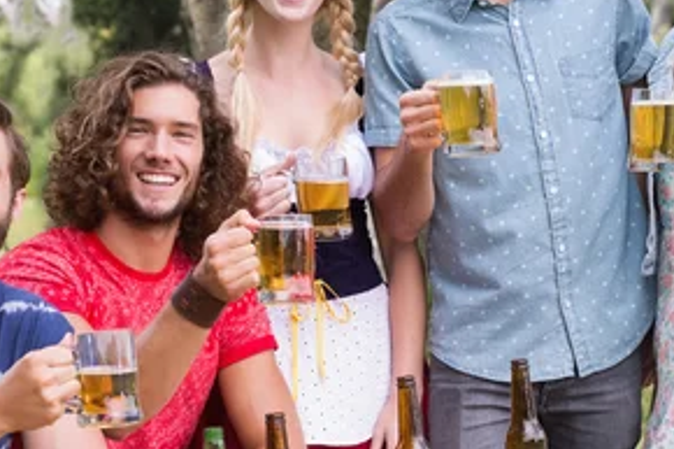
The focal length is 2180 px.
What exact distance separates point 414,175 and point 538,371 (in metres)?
0.54

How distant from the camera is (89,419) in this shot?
377cm

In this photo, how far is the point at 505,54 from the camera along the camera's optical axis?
508 cm

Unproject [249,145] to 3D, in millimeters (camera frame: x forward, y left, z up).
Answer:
(5146, 206, 187)

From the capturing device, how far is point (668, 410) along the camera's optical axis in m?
4.97

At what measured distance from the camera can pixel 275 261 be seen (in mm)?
4266

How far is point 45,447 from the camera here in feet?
14.1

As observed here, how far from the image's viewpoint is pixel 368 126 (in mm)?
5170

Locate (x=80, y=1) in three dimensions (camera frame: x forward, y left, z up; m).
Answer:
(24.57, 2.92, 2.53)

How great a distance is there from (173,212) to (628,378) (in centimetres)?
116

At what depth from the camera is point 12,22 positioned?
42.9 metres

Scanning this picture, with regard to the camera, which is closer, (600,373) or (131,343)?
(131,343)

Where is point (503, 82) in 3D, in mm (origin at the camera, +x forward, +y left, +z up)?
(5069, -385, 329)

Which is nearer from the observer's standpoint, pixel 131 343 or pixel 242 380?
pixel 131 343

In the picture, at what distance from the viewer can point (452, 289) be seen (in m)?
5.14

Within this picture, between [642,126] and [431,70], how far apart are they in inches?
24.9

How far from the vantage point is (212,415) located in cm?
501

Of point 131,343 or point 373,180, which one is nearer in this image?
point 131,343

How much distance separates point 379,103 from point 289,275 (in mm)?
979

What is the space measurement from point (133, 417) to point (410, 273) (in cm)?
155

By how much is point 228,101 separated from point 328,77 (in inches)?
11.9
